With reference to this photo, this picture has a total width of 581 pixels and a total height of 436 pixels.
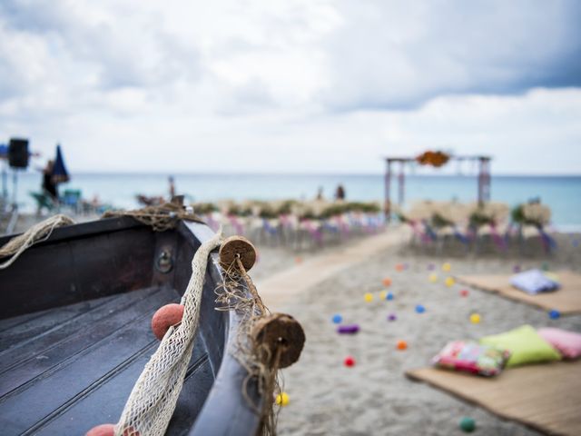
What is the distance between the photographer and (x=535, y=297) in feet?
24.1

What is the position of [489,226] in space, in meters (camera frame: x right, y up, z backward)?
(5.56, -0.24, -12.55)

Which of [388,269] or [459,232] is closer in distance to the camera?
[388,269]

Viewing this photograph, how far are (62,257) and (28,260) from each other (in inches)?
7.2

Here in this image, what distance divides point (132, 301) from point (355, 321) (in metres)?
4.55

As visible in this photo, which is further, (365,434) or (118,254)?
(365,434)

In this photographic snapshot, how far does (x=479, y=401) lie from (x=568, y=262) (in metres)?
8.98

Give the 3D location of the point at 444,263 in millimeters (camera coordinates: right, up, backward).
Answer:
(3789, -1129, -11070)

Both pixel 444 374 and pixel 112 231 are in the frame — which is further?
pixel 444 374

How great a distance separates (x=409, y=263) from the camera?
438 inches

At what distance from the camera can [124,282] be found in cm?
298

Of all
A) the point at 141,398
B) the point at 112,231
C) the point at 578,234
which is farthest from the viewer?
the point at 578,234

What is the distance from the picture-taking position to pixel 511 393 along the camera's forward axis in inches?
161

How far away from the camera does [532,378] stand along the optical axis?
436 centimetres

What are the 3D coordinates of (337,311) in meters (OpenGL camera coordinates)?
(0.75, -1.50, -7.25)

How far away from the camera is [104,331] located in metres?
2.21

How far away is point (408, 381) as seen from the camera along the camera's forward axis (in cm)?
459

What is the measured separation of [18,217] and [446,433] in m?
18.3

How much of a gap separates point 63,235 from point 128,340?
1051mm

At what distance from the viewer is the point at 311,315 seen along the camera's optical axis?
705 centimetres

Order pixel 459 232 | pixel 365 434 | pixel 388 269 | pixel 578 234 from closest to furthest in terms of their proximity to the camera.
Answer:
pixel 365 434 < pixel 388 269 < pixel 459 232 < pixel 578 234

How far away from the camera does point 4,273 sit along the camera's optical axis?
100 inches

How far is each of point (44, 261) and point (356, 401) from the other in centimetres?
299
